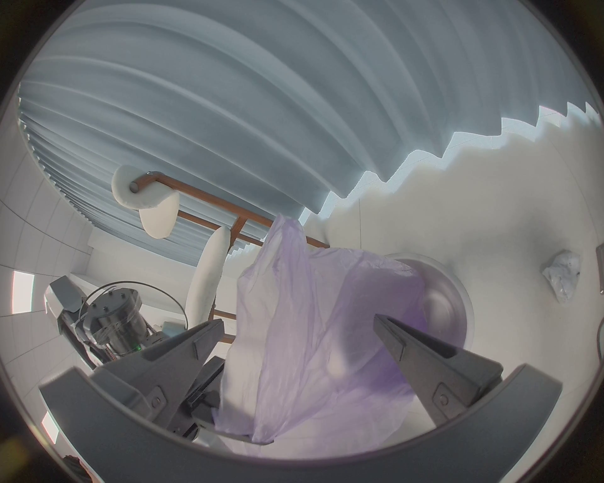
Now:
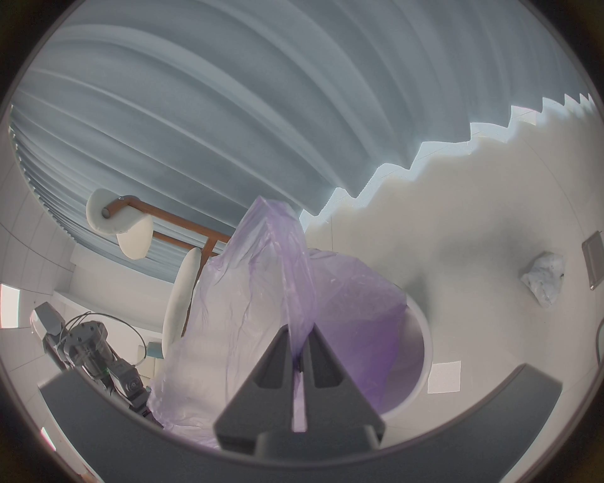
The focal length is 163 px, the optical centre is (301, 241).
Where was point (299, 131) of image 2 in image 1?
[337, 112]
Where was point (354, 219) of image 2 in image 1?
[383, 204]
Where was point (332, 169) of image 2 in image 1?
[366, 151]
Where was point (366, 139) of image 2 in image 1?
[400, 125]
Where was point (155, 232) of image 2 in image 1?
[180, 211]
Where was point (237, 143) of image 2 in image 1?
[271, 121]
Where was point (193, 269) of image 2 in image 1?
[223, 246]
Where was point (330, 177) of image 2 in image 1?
[361, 161]
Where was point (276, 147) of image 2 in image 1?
[310, 128]
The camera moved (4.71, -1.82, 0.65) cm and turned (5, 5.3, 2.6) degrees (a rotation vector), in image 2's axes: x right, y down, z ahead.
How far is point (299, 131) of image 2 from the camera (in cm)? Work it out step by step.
Same point in image 1: (337, 112)
Lens distortion: too large to triangulate
Depth by eye: about 35.2 cm
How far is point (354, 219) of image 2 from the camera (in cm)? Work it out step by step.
Same point in image 1: (383, 204)
Lens distortion: too large to triangulate
Depth by eye: about 58.1 cm
